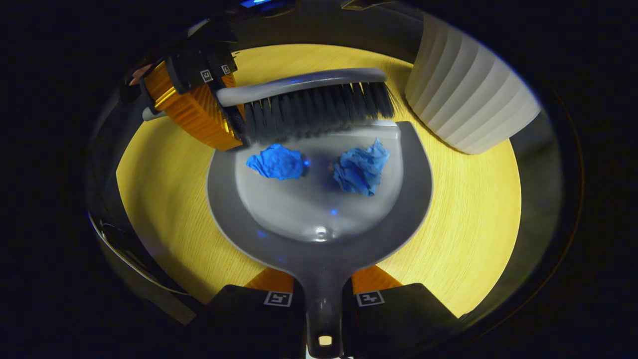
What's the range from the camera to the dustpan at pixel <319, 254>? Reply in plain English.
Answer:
It's 11.8 centimetres away.
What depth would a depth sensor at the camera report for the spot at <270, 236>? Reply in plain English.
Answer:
The depth is 13.3 centimetres.
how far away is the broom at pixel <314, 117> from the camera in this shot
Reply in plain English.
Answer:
Roughly 12.2 centimetres from the viewpoint.
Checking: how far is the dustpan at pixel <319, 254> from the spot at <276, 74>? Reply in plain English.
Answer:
The distance is about 33.2 centimetres.
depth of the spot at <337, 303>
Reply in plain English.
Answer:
Close to 6.7 centimetres.
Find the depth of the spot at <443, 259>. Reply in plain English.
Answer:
Estimated at 11.6 centimetres.
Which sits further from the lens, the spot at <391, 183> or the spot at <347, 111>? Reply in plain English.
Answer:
The spot at <391, 183> is deeper.
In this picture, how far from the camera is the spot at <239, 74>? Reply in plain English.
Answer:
24.1 centimetres, roughly.
